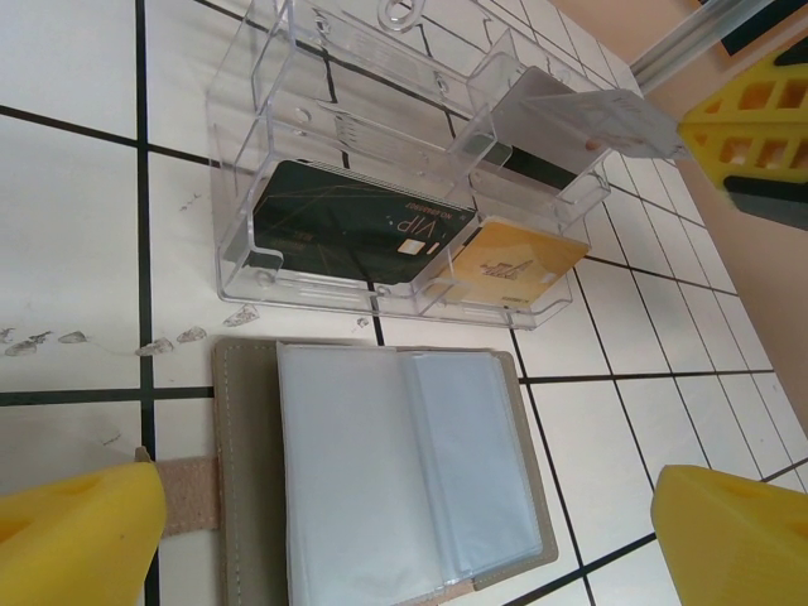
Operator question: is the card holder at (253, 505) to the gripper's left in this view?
yes
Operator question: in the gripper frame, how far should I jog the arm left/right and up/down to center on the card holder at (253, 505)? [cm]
left: 5.0 cm; down: 5.8 cm
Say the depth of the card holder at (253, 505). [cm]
16.1 cm
